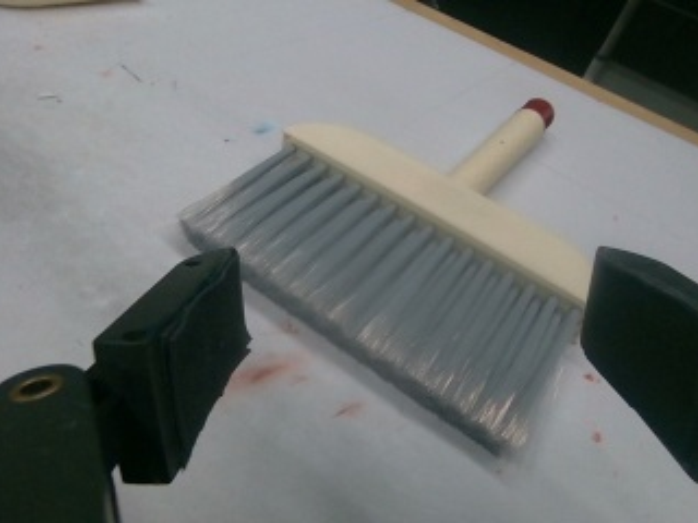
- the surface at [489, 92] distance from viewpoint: 356 mm
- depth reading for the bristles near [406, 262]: 189 mm
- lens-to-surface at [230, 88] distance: 286 mm
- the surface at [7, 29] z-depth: 284 mm
